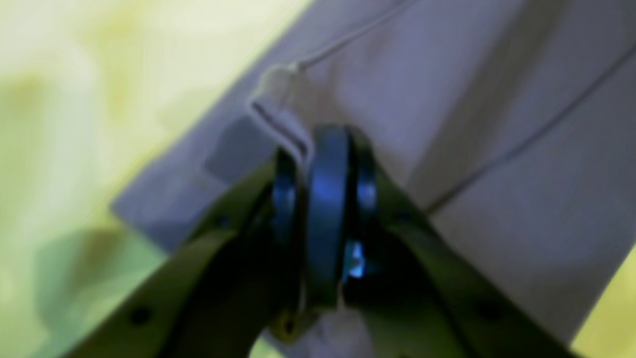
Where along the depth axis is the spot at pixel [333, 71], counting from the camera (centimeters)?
around 16.8 cm
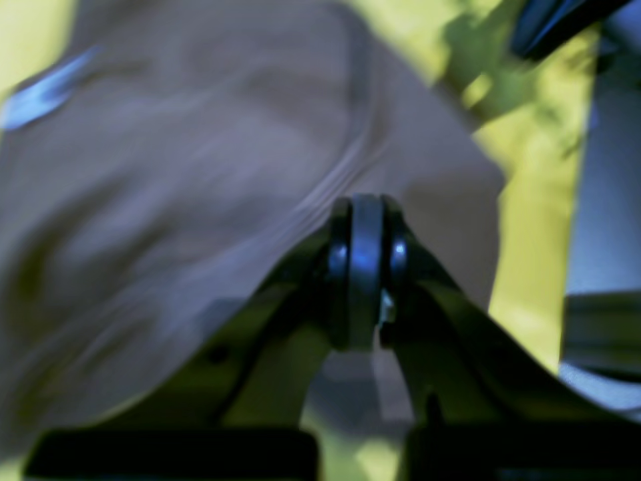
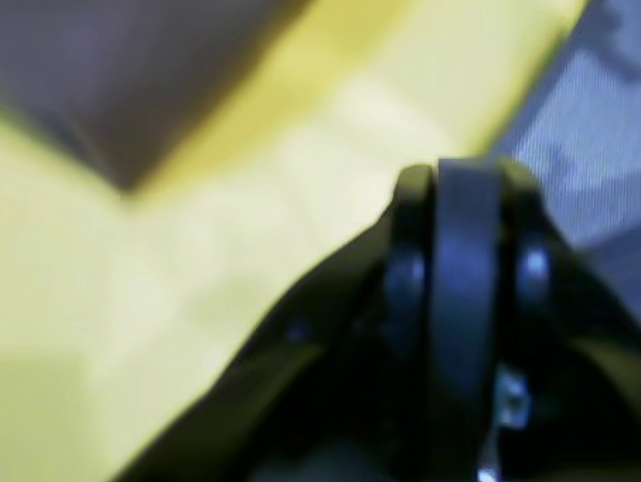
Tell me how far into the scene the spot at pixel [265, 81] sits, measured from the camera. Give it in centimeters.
around 25.3 cm
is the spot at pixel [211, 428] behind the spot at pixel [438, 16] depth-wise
no
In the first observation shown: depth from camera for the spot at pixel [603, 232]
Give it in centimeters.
around 20.2 cm
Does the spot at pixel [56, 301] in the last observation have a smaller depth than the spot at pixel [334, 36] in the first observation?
no
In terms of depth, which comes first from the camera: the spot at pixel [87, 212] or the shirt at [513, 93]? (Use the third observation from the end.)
the spot at pixel [87, 212]
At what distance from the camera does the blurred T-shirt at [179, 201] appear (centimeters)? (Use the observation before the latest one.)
around 19.5 cm
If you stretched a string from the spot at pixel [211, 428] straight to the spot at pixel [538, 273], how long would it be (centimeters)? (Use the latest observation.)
around 4.3 cm
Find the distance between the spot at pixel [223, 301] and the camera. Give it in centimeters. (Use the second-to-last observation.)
around 18.8 cm
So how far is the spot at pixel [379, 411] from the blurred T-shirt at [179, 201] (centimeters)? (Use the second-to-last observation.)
around 15.1 cm
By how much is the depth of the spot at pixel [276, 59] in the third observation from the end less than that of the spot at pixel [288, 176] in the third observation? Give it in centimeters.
7.8 cm
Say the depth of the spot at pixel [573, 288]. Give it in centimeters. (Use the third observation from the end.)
around 19.5 cm
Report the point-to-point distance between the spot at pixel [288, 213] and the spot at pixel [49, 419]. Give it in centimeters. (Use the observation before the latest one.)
around 14.0 cm
